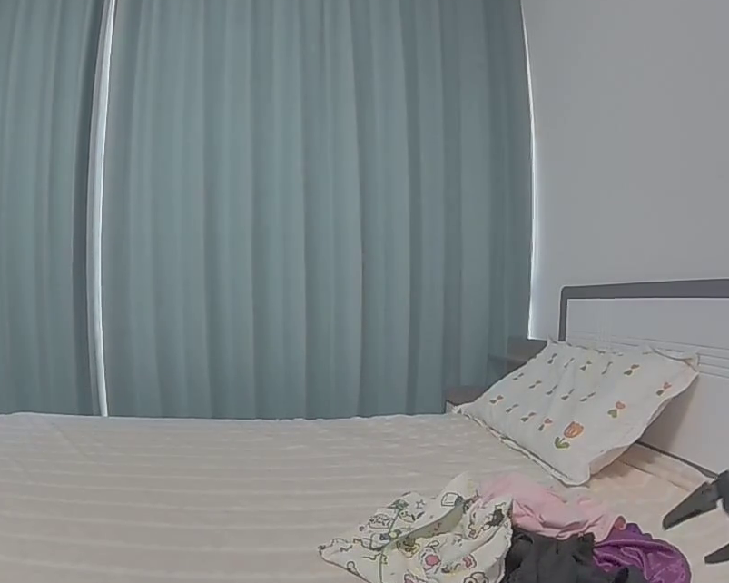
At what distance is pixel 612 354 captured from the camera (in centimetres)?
123.6

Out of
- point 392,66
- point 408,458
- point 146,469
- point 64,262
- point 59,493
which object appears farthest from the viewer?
point 392,66

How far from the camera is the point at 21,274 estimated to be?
5.579 ft

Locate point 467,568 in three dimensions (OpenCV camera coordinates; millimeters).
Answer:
(135, 333, 515)

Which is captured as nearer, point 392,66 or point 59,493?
point 59,493

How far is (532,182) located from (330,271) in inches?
36.75

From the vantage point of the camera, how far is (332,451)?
1.152 meters

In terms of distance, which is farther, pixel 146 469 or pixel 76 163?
pixel 76 163

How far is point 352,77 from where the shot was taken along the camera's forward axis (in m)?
1.912

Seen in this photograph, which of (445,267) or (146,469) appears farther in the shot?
(445,267)

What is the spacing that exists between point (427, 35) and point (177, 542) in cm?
208.3

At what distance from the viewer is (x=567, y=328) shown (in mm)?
1605

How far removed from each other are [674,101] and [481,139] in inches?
36.19

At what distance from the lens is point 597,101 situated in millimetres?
1499

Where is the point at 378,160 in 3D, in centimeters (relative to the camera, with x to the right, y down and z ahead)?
(5.9, -53.0, 191.5)

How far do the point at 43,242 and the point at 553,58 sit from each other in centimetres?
218.0

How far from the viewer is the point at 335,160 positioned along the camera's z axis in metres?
1.892

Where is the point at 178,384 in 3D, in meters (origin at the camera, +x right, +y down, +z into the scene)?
(-0.751, 0.364, 1.783)

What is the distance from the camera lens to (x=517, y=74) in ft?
6.536

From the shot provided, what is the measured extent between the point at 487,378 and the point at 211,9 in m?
1.976

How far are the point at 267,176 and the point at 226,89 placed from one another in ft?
1.360

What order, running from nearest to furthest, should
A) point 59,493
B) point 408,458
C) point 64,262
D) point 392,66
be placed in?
point 59,493
point 408,458
point 64,262
point 392,66

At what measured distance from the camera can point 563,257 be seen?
172.2 cm
